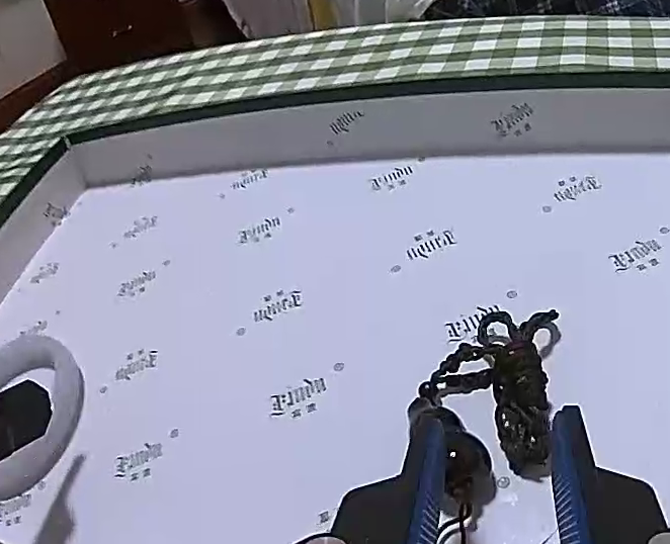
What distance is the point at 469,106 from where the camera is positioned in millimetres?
244

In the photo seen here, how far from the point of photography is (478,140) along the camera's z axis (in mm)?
250

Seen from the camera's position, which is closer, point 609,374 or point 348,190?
point 609,374

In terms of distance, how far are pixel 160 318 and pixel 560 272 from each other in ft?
0.500

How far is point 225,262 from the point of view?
0.828ft

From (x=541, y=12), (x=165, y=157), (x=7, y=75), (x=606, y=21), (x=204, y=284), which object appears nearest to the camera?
(x=204, y=284)

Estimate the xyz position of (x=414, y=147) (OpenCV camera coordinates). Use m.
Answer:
(0.033, -0.054, 0.263)

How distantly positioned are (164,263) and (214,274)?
1.25 inches

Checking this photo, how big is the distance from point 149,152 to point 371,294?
0.558ft

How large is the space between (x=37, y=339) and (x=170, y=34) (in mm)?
2083

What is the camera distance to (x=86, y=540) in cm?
17.6

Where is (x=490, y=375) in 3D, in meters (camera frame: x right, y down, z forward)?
(0.043, 0.029, 0.169)

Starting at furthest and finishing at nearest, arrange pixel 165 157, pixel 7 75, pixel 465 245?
1. pixel 7 75
2. pixel 165 157
3. pixel 465 245

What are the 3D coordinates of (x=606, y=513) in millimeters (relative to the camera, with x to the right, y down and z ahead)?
(38, 36, 80)

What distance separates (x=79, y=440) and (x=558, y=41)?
34.2 cm

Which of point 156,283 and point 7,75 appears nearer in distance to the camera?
point 156,283

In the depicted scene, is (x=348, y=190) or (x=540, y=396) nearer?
(x=540, y=396)

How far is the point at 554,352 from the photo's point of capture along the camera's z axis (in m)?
0.172

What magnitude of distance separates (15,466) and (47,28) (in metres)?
2.511

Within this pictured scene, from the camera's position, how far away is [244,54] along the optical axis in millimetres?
488

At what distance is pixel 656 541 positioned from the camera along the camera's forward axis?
6.9 centimetres

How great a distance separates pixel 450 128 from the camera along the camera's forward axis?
0.252 meters

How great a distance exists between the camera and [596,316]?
17.6cm
